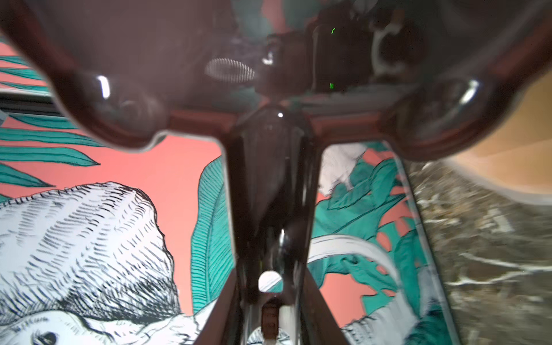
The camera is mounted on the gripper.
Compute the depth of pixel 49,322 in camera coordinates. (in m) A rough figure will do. approx. 0.30 m
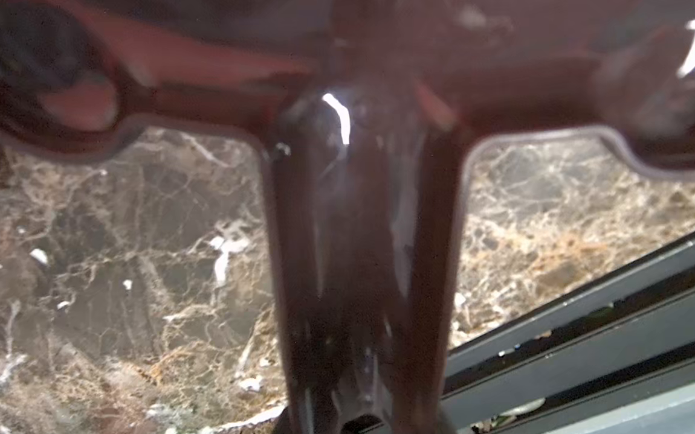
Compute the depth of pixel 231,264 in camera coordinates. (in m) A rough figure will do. approx. 0.15 m
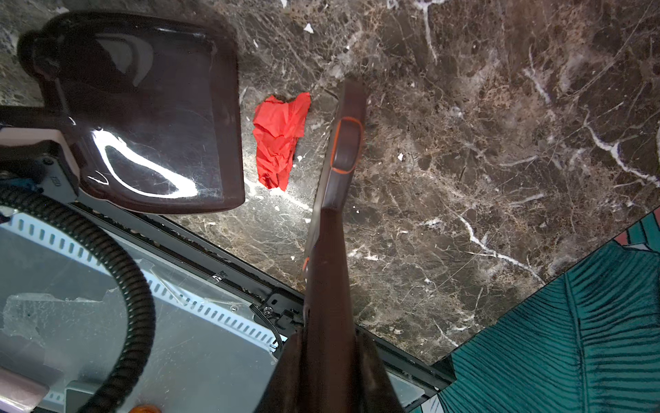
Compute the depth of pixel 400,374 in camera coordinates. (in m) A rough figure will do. approx. 0.45 m
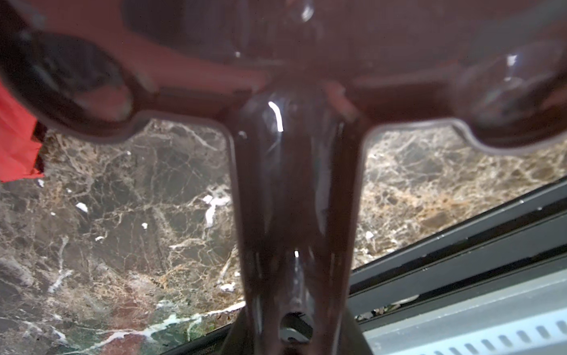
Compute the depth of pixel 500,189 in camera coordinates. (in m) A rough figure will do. approx. 0.12 m
